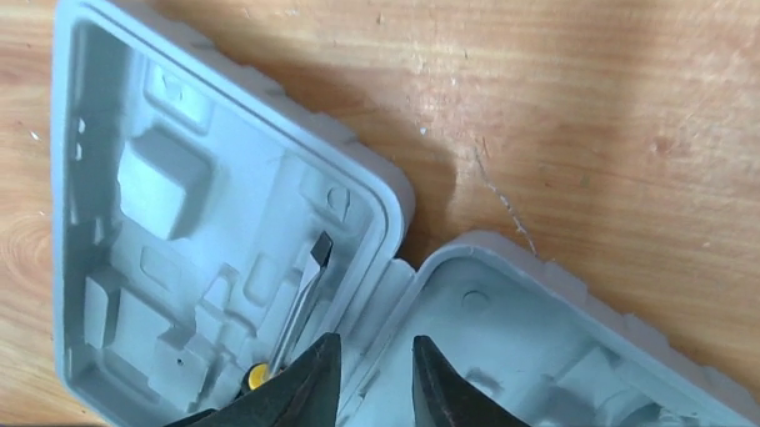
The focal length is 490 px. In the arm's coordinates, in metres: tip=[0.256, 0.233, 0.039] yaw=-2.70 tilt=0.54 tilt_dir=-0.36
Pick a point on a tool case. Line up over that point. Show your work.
Tool case: pixel (198, 181)
Going straight down, the gripper lands at: (393, 324)
Offset right in the picture: about -0.073 m
Offset up in the picture: about 0.039 m
Picture right, in the arm's axes = (cos(yaw), sin(yaw)) = (cos(-2.70), sin(-2.70)) = (-0.904, -0.427)
Picture up, in the arm's axes = (-sin(yaw), cos(yaw)) = (0.427, -0.904)
Move = offset right * picture right + offset up * picture up = -0.073 * (-0.904, -0.427) + 0.039 * (0.427, -0.904) = (0.083, -0.004) m
Goal = tip + move = (0.256, 0.233) + (0.083, -0.004) = (0.339, 0.229) m
Distance to move = sqrt(0.083^2 + (-0.004)^2) = 0.083 m
Lined up before the move (within 0.02 m)? 0.083 >= 0.02, so no
